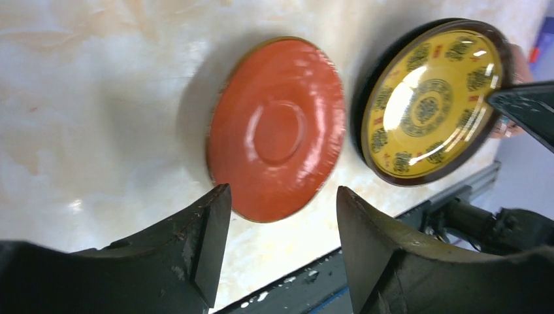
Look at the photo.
What advance is still needed to bring the fingertips level with the red saucer seen at (277, 130)? No need to be exact. Reply in plain English.
Around 5 cm forward.
